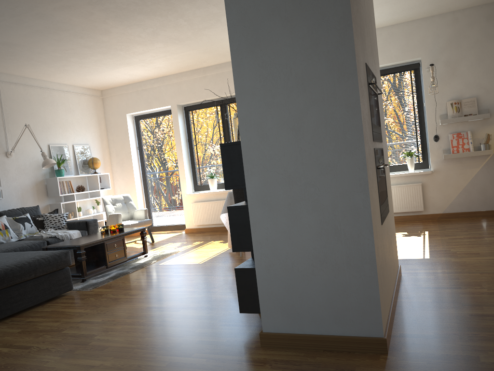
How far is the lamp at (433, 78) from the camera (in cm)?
578.8
